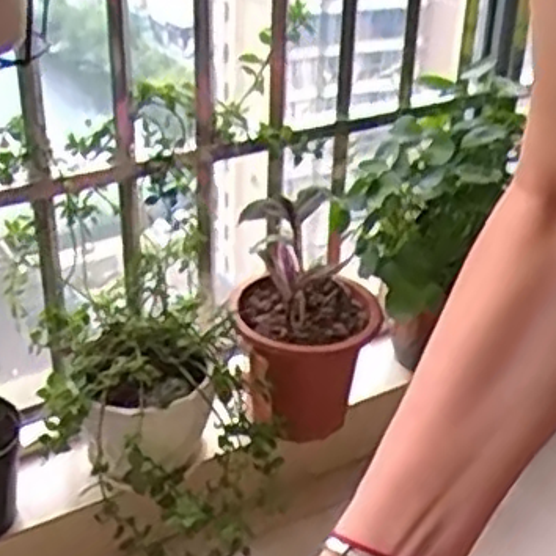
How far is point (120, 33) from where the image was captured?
963 mm

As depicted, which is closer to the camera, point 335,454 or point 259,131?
point 259,131

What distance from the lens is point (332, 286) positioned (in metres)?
1.183

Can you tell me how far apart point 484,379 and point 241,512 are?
678 mm

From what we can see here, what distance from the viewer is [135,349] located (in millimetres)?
1042

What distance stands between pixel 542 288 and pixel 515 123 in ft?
3.055

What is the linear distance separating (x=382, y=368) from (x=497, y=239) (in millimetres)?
909

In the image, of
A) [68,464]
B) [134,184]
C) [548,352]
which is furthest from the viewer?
[68,464]

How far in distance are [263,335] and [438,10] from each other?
0.495m

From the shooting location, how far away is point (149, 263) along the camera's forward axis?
1.117 metres

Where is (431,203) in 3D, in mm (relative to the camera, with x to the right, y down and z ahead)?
(191, -93, 1119)

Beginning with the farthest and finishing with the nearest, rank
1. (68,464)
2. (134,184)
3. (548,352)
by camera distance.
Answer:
(68,464)
(134,184)
(548,352)

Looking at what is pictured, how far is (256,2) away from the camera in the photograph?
3.625 feet

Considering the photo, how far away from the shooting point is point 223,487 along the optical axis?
3.386ft

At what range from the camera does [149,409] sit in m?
0.981

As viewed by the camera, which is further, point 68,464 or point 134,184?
point 68,464

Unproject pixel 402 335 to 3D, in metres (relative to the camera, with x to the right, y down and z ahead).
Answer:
(0.181, 0.083, 1.299)

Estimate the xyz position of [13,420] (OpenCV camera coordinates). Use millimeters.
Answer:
(-311, 167, 1040)

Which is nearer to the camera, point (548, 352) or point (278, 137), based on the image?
point (548, 352)

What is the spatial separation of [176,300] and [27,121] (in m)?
0.310

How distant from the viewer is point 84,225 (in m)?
1.031

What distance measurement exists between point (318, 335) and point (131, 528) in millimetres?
318

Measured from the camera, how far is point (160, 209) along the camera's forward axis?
3.518 ft
